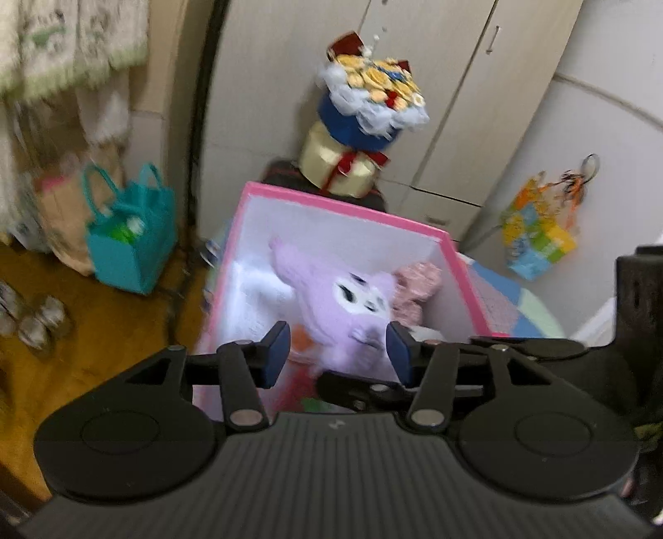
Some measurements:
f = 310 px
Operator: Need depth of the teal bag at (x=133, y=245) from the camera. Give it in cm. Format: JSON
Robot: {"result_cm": 64.3}
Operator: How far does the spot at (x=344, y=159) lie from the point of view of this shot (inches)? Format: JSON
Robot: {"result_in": 27.6}
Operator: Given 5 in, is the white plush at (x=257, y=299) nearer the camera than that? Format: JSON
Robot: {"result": false}
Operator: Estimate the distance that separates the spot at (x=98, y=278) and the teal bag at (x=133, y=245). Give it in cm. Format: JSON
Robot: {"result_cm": 23.5}
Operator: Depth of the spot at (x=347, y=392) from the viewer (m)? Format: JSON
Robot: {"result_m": 0.134}
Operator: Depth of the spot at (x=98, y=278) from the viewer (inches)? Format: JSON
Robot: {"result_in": 28.2}
